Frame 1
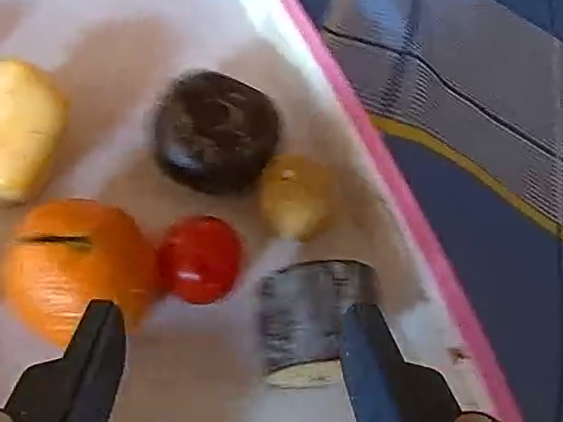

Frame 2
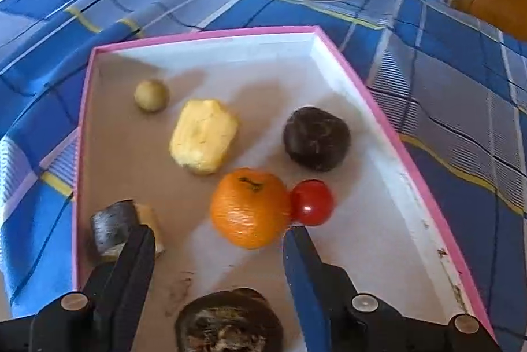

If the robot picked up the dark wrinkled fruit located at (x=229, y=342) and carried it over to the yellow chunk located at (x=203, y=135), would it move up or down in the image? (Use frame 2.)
up
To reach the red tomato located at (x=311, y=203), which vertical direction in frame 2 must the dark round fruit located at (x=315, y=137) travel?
down
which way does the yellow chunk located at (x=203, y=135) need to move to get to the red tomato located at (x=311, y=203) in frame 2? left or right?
right
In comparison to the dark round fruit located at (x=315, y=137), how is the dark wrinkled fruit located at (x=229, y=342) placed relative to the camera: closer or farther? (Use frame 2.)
closer
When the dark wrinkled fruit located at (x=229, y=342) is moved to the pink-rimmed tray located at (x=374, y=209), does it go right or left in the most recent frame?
right
